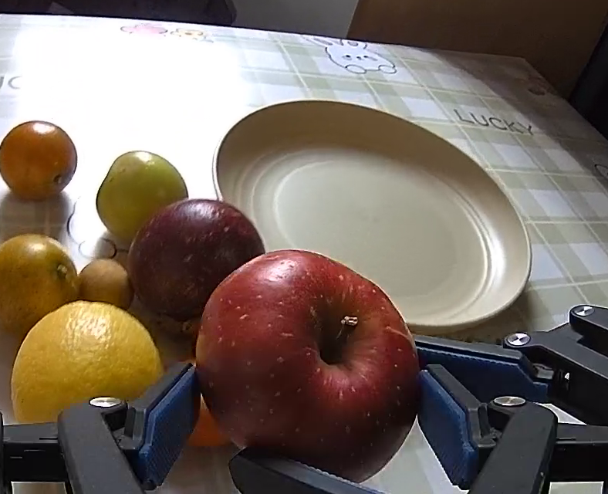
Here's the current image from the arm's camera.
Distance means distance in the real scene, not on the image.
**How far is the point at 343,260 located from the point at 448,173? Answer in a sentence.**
They're about 12.1 centimetres apart.

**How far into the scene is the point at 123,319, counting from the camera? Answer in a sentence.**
It's roughly 19.3 centimetres from the lens.

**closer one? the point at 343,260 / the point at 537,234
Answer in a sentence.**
The point at 343,260 is nearer.

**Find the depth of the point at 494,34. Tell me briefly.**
Roughly 67.6 centimetres from the viewpoint.

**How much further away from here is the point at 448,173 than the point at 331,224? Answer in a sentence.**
The point at 448,173 is farther by 5.5 centimetres.

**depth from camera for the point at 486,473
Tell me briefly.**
Estimated at 7.6 centimetres.

